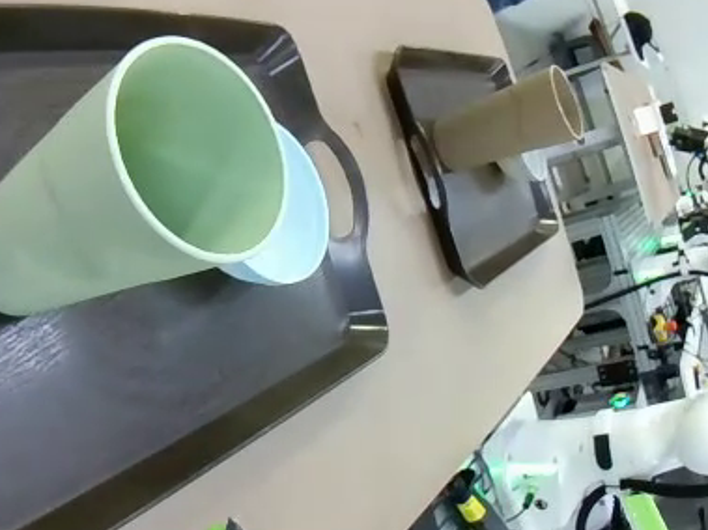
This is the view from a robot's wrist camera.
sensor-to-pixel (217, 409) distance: 42.1 cm
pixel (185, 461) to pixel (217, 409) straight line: 5.3 cm
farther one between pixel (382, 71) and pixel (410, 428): Pixel (382, 71)
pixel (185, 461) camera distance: 37.3 cm
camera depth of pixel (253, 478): 43.7 cm
